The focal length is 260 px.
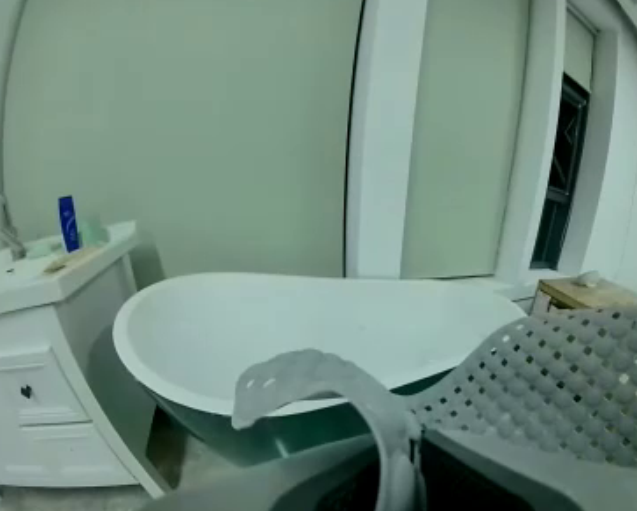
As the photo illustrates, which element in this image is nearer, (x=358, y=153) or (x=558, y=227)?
(x=358, y=153)

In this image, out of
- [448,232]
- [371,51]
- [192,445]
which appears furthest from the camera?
[448,232]

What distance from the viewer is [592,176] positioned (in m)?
1.046

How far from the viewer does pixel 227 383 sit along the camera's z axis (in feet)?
1.873

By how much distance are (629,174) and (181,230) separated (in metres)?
2.520

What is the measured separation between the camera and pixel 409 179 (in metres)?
1.025

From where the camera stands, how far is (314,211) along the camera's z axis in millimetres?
1059

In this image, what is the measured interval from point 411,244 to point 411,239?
2.4 centimetres

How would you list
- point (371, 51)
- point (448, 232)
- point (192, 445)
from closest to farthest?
point (192, 445) → point (371, 51) → point (448, 232)

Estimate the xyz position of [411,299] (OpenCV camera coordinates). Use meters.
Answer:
(0.303, 0.144, 0.833)

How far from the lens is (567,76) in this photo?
0.969 m

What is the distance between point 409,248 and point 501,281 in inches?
23.88

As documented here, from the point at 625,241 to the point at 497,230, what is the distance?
1.263 metres

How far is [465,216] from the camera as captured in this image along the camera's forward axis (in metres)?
1.125

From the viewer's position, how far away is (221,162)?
95.1cm

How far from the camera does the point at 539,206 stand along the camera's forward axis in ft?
3.290

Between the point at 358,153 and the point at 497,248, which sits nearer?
the point at 358,153

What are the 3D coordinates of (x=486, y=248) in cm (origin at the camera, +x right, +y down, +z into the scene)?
(86.1, -6.1, 119.4)

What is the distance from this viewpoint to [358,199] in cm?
97.0

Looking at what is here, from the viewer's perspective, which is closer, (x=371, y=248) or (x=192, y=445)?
(x=192, y=445)

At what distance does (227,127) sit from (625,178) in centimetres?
225.7

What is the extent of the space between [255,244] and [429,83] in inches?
36.22

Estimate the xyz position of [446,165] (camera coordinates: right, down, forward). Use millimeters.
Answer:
(522, -405, 1035)
